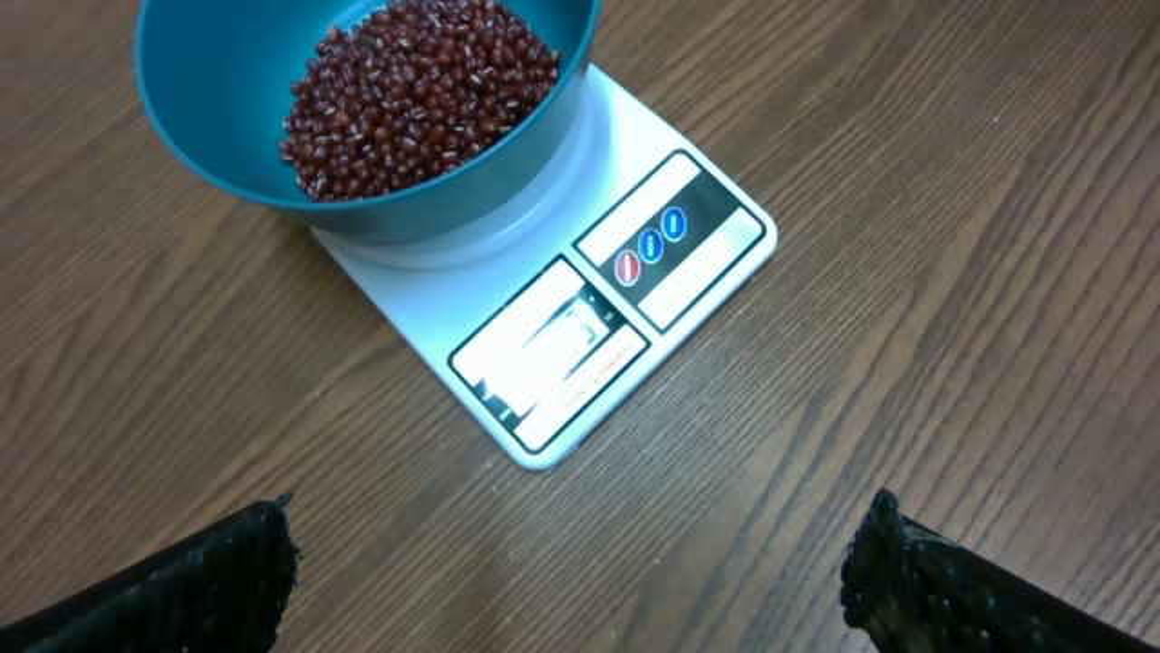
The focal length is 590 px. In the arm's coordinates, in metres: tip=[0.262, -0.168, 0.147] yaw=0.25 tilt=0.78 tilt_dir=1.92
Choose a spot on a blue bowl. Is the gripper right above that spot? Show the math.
Blue bowl: pixel (223, 48)
Going straight down, the gripper lands at: (617, 529)
Error right in the picture ≈ -0.153 m
Error up in the picture ≈ 0.184 m
Picture right, in the arm's axes = (cos(yaw), sin(yaw)) = (cos(0.25), sin(0.25)) = (0.969, 0.247)
Picture up, in the arm's axes = (-sin(yaw), cos(yaw)) = (-0.247, 0.969)
Move = error right · picture right + error up · picture up = -0.153 · (0.969, 0.247) + 0.184 · (-0.247, 0.969) = (-0.194, 0.141) m
Target = tip + move = (0.262, -0.168) + (-0.194, 0.141) = (0.068, -0.027) m
Length of the move = √((-0.194)² + 0.141²) = 0.240 m
Lined up (within 0.02 m)? 0.240 ≥ 0.02, so no
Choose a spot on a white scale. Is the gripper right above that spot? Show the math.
White scale: pixel (546, 302)
Going straight down, the gripper lands at: (617, 529)
Error right in the picture ≈ -0.028 m
Error up in the picture ≈ 0.092 m
Picture right, in the arm's axes = (cos(yaw), sin(yaw)) = (cos(0.25), sin(0.25)) = (0.969, 0.247)
Picture up, in the arm's axes = (-sin(yaw), cos(yaw)) = (-0.247, 0.969)
Move = error right · picture right + error up · picture up = -0.028 · (0.969, 0.247) + 0.092 · (-0.247, 0.969) = (-0.050, 0.082) m
Target = tip + move = (0.262, -0.168) + (-0.050, 0.082) = (0.212, -0.086) m
Length of the move = √((-0.050)² + 0.082²) = 0.096 m
Lined up (within 0.02 m)? 0.096 ≥ 0.02, so no
